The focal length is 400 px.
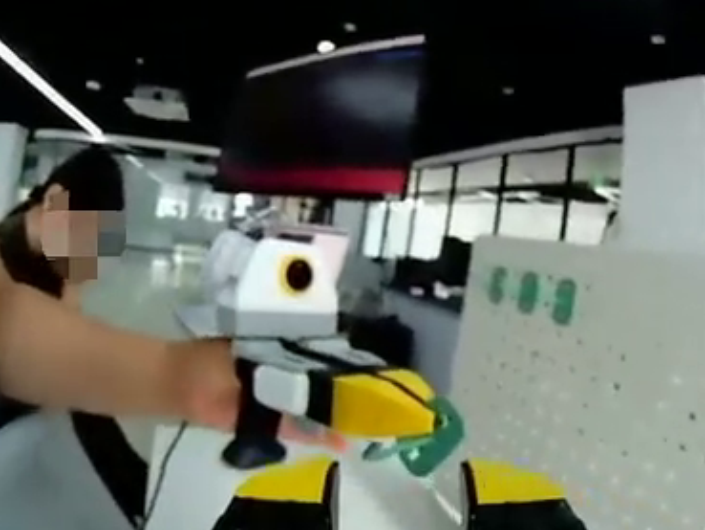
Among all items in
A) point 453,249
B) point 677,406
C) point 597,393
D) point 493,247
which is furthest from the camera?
point 453,249

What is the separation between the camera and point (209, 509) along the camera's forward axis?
1.348 ft

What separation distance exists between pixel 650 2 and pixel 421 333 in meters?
2.63

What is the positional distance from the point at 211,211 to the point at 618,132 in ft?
15.12

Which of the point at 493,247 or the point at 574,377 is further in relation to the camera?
the point at 493,247

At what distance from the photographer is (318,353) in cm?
25.3

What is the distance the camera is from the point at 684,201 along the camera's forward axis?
1894 millimetres

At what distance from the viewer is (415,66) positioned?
714 mm

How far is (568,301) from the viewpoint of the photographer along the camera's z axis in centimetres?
33.8

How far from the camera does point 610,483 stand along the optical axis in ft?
0.84

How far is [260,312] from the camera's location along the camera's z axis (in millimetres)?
244

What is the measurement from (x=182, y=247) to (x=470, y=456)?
16.063 ft

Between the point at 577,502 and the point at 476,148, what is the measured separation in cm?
503.1

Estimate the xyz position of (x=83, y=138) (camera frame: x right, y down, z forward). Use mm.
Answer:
(-3804, -1744, 4555)

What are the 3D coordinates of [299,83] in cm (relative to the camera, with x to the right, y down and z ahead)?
(-13.5, -43.0, 89.3)

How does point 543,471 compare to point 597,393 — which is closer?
point 597,393

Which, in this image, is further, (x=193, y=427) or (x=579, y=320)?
(x=193, y=427)

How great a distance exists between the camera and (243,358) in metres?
0.23

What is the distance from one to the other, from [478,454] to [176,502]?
1.243 ft

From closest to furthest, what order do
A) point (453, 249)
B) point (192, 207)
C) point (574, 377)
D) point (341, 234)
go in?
point (574, 377) < point (341, 234) < point (453, 249) < point (192, 207)

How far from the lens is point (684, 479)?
0.19 metres

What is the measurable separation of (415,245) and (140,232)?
3.60 m

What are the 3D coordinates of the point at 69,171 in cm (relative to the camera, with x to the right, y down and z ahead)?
(-56.2, -18.4, 64.2)
